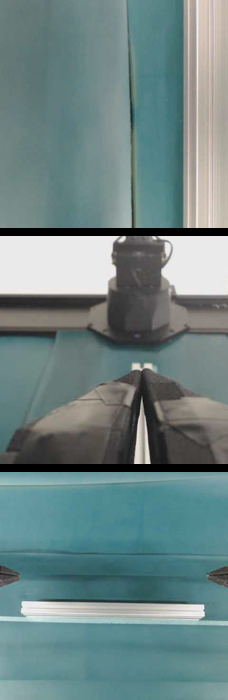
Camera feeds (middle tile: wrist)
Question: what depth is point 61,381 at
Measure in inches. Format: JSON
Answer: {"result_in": 23.8}

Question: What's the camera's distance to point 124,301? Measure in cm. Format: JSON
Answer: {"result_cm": 68.7}

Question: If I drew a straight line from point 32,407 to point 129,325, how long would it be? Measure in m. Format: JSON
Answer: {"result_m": 0.242}

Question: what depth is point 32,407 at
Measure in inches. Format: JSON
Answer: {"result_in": 21.6}

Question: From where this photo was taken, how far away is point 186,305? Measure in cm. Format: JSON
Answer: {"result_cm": 86.5}

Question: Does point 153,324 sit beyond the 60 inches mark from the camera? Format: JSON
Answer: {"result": false}

